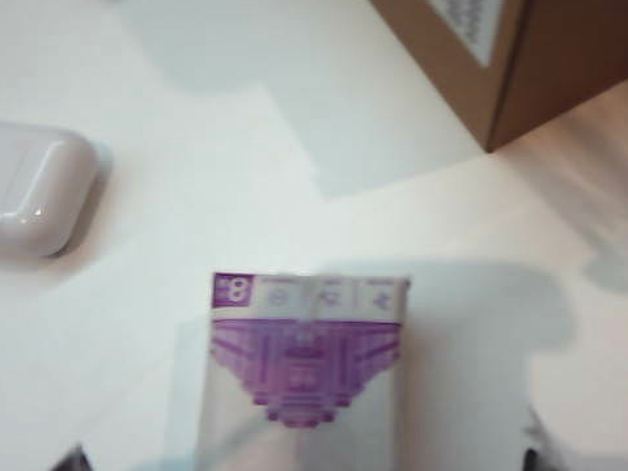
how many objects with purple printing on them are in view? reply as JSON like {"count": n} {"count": 1}
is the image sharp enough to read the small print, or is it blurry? blurry, small print not readable
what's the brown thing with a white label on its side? a cardboard box
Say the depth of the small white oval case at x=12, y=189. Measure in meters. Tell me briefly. 0.189m from the camera.
